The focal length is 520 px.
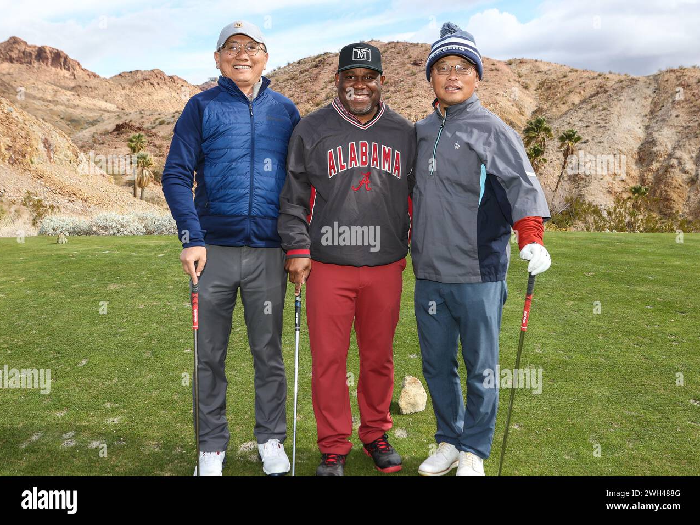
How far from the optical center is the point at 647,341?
5452mm

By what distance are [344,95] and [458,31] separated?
87cm

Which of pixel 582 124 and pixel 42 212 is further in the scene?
pixel 582 124

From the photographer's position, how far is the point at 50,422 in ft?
12.7

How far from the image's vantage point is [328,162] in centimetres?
337

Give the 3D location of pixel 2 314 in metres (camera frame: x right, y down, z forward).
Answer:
(-4.43, 0.66, 6.61)

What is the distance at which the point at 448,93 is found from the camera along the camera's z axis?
3358 millimetres

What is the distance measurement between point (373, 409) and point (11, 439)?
2524mm

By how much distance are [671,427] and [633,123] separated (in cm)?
5378

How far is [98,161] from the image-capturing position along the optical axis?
49446 mm

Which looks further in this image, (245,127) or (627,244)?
(627,244)

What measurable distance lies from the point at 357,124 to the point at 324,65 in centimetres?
6794

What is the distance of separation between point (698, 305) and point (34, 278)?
986 centimetres

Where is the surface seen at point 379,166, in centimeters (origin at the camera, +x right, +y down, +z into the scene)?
(19, -62, 337)

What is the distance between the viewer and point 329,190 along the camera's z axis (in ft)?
11.1

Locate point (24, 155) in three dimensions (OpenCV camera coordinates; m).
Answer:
(-19.93, -6.58, 31.78)

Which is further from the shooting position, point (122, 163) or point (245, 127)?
point (122, 163)

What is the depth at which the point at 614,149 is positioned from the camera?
154 ft

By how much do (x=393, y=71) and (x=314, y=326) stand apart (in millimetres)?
60703

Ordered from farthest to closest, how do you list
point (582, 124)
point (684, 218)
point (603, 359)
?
point (582, 124)
point (684, 218)
point (603, 359)

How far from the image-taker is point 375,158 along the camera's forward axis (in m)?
3.36

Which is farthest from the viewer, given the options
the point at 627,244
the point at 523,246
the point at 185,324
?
the point at 627,244

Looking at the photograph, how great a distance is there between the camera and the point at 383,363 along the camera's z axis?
3.57 metres
